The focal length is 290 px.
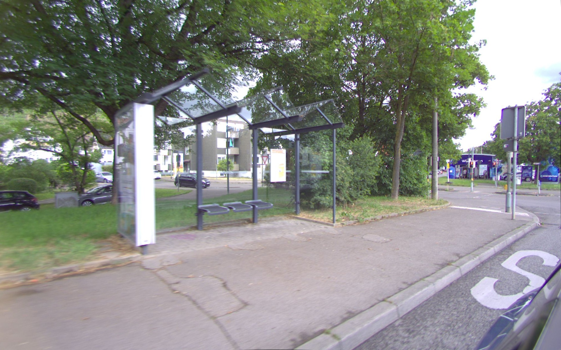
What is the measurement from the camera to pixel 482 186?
1251 inches

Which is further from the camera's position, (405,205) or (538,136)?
(538,136)

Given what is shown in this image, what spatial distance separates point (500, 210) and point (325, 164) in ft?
26.4

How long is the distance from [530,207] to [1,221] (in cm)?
1911

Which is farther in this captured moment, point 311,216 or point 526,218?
point 526,218

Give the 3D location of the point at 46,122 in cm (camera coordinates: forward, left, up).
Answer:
(1913, 1516, 309)

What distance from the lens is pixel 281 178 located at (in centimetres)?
783

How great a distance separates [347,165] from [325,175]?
28.4 inches

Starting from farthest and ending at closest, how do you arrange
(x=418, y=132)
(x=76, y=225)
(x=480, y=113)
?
(x=480, y=113) → (x=418, y=132) → (x=76, y=225)

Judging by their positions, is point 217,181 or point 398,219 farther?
point 217,181

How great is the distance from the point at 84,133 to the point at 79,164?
5150cm

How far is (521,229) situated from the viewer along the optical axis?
7370 mm

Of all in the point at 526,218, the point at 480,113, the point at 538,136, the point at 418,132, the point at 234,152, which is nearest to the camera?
the point at 526,218

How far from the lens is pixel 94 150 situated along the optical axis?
23.8 m

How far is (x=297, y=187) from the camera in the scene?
9417mm

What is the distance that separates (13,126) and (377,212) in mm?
25243

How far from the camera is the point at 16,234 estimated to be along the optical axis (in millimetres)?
4850

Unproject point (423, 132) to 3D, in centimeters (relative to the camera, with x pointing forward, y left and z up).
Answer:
(1550, -783, 203)

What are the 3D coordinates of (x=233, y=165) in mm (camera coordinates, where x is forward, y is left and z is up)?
(46948, 7056, 960)

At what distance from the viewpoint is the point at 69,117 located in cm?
988

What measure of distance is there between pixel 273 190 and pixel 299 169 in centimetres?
1292

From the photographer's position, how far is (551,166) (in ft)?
126

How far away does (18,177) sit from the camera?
1003 inches
